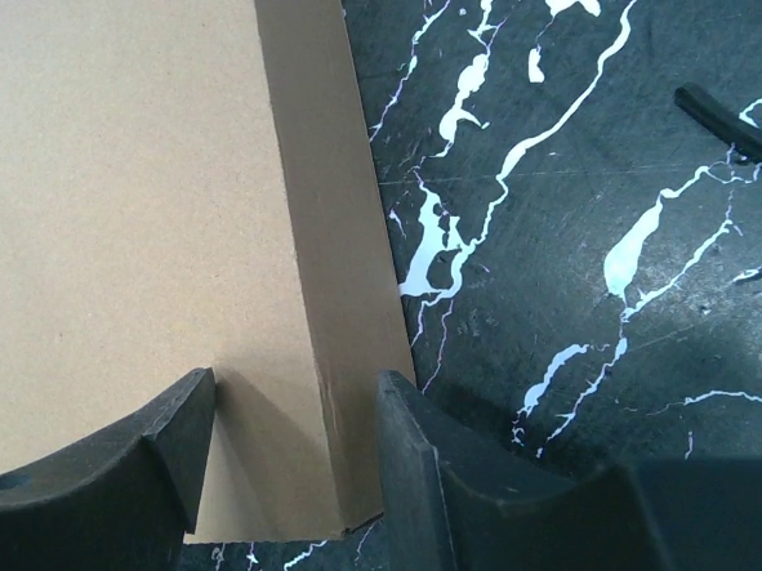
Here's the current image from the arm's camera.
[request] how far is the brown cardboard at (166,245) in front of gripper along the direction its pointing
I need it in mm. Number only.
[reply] 38
